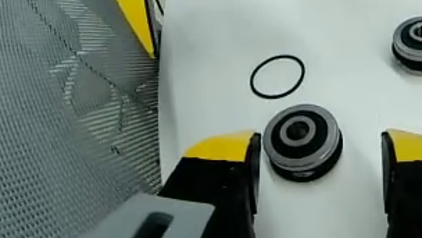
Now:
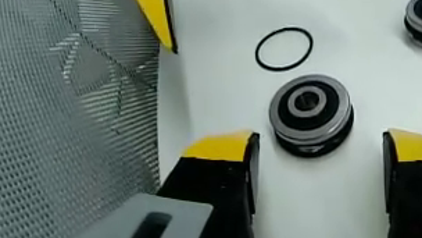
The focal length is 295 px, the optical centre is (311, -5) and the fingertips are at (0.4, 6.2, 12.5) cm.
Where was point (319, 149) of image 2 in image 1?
[310, 174]
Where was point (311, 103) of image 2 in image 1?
[302, 132]
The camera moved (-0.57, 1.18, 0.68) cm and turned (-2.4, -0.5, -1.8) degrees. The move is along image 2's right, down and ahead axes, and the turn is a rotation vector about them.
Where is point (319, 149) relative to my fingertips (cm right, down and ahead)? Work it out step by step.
In image 1: (310, 174)
Lens distortion: too large to triangulate
Depth by eye ~ 12.7 cm
Right of the camera ~ 0.4 cm
Down from the camera ~ 7.3 cm
Offset = (right, down, depth) - fingertips = (0.4, 7.3, 12.7) - (0.4, 6.2, 12.5) = (0.0, 1.1, 0.2) cm
Between the fingers? maybe
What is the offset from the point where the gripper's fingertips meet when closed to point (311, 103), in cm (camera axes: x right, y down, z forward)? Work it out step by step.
In image 1: (302, 132)
Lens distortion: too large to triangulate
Depth by eye ~ 13.8 cm
Right of the camera ~ 0.0 cm
Down from the camera ~ 5.3 cm
Offset = (right, down, depth) - fingertips = (0.0, 5.3, 13.8) - (0.4, 6.2, 12.5) = (-0.4, -0.9, 1.3) cm
Between the fingers? maybe
